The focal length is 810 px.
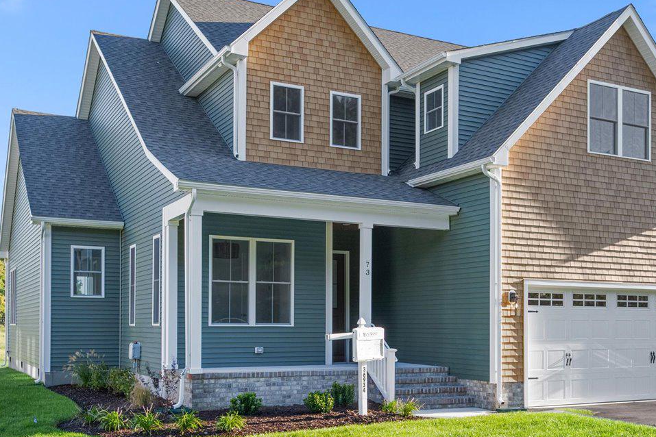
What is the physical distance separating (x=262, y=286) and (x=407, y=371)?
3.12 metres

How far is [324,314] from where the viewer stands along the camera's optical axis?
50.8ft

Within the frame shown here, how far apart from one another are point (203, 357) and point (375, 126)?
19.5ft

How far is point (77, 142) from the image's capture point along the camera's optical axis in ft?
70.7

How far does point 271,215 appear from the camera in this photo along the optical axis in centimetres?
1366

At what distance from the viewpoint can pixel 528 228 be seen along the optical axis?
14296mm

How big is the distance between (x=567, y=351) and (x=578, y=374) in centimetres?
49

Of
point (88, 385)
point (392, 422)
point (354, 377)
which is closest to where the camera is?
point (392, 422)

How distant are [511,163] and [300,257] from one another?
4.33 m

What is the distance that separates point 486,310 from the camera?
45.6 feet

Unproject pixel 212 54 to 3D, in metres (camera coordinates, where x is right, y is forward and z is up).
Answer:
(-2.36, 16.95, 3.38)

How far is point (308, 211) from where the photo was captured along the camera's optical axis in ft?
45.7

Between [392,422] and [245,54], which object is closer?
[392,422]

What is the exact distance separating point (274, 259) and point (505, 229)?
4350 millimetres

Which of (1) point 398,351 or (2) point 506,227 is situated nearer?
(2) point 506,227

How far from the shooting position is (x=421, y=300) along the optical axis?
15909 mm

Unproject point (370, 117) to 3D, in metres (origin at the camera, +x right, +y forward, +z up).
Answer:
(0.89, 16.87, 2.11)

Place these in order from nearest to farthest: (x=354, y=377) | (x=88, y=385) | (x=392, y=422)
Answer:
(x=392, y=422), (x=354, y=377), (x=88, y=385)

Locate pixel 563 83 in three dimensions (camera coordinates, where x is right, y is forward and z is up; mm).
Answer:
(4399, 14935, 2521)

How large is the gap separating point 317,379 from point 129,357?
15.5ft

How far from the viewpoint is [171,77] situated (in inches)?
746

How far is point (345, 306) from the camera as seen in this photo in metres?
17.3
